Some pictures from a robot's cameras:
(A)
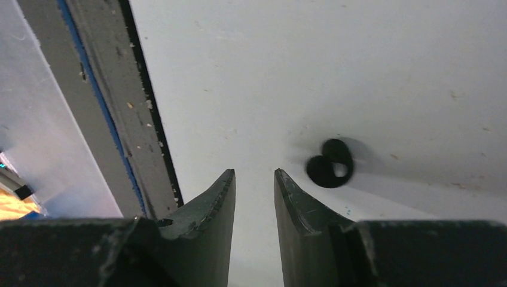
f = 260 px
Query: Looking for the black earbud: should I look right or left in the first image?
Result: right
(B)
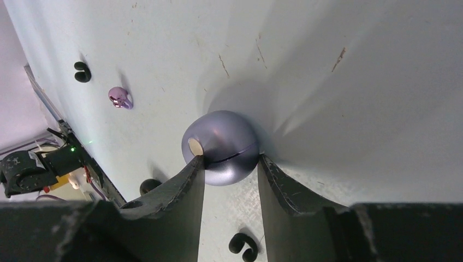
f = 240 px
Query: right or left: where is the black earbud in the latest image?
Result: left
